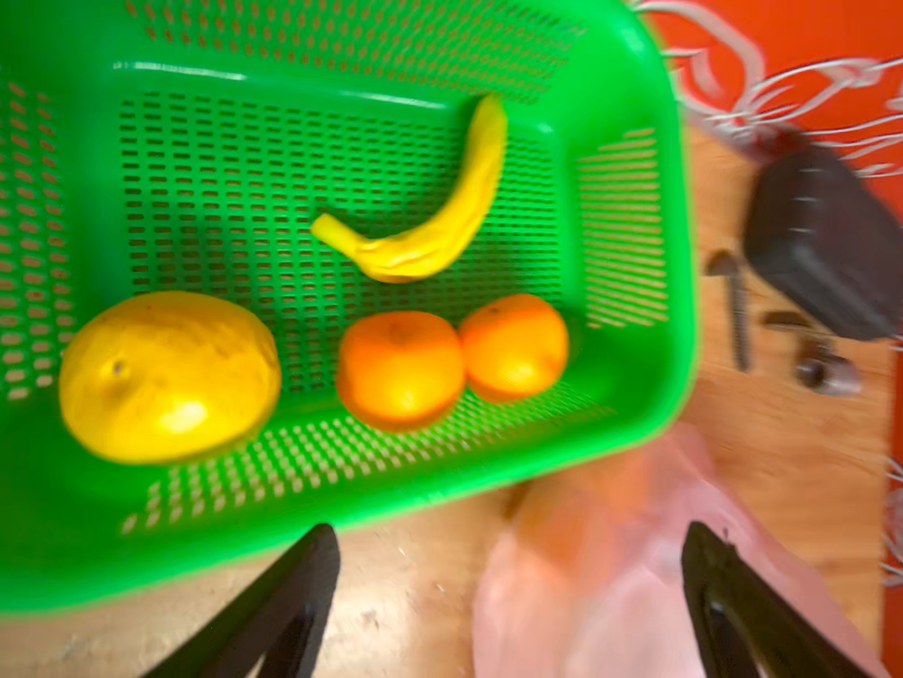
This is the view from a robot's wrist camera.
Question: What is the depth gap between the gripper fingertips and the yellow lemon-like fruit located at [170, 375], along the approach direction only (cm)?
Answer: roughly 7.0 cm

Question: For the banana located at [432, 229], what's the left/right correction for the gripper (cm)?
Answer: left by 4.5 cm

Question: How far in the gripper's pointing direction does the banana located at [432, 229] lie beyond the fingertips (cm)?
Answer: roughly 18.5 cm

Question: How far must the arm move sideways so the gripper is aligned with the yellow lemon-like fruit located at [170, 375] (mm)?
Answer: left by 136 mm

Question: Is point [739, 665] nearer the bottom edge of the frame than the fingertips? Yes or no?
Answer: yes

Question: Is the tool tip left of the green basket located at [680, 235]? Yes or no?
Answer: yes

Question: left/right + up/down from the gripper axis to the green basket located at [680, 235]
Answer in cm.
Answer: right by 12.4 cm and up by 2.3 cm

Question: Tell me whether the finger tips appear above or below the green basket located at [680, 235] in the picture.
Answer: below

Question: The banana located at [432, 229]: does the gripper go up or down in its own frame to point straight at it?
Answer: up

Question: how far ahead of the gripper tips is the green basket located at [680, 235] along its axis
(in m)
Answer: roughly 0.198 m

